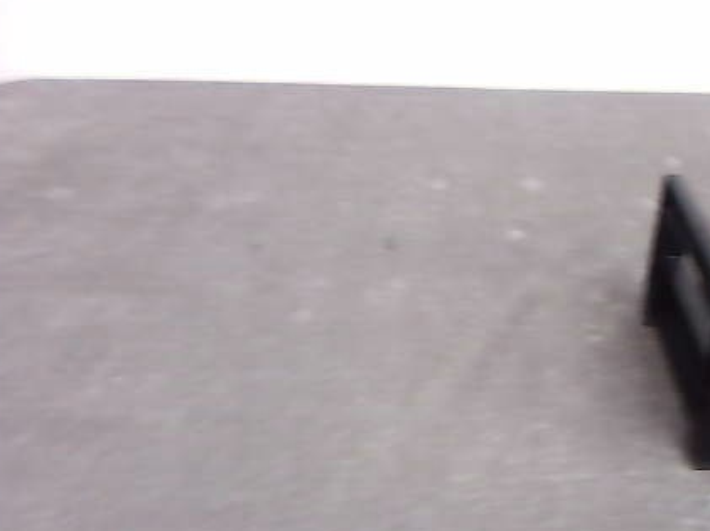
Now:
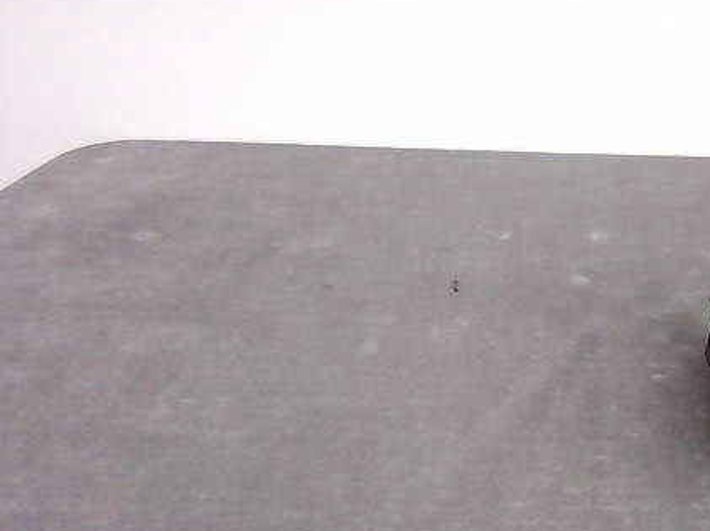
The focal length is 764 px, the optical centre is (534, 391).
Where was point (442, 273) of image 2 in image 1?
[376, 230]
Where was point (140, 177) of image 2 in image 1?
[48, 124]
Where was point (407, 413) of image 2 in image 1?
[347, 386]
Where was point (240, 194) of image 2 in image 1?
[157, 142]
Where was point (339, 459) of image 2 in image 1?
[281, 437]
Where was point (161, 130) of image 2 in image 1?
[66, 68]
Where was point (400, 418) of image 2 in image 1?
[340, 391]
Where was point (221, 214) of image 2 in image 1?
[138, 166]
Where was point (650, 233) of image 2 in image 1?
[585, 181]
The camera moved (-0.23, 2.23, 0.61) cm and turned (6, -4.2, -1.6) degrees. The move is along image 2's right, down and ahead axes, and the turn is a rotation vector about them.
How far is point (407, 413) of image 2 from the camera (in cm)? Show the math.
Same point in image 1: (347, 386)
Lens distortion: small
With the camera's turn undone = (347, 386) rotated by (-6, 4.2, 1.6) degrees = (404, 461)
Parallax in y = 461 - 413 = 48 px
Pixels from centre = 461 - 391 = 70 px
Depth = (focal length · move down - pixels from centre · move ahead) / parallax = (764 · 2.23 - 70 · 0.61) / 48 = (1703.72 - 42.7) / 48 = 1661.02 / 48 = 34.6 cm
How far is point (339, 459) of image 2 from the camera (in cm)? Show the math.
Same point in image 1: (281, 437)
Lens distortion: small
With the camera's turn undone = (281, 437) rotated by (-6, 4.2, 1.6) degrees = (337, 510)
Parallax in y = 510 - 459 = 51 px
Pixels from centre = 510 - 391 = 119 px
Depth = (focal length · move down - pixels from centre · move ahead) / parallax = (764 · 2.23 - 119 · 0.61) / 51 = (1703.72 - 72.59) / 51 = 1631.13 / 51 = 32.0 cm
